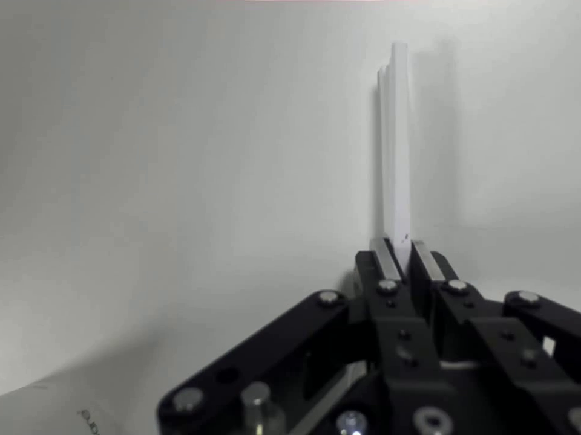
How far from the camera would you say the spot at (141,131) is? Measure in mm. 185mm
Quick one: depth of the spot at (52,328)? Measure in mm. 189mm
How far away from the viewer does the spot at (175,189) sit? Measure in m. 0.183m
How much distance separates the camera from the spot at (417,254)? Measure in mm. 147mm
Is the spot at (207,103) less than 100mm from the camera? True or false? false
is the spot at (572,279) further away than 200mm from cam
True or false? false
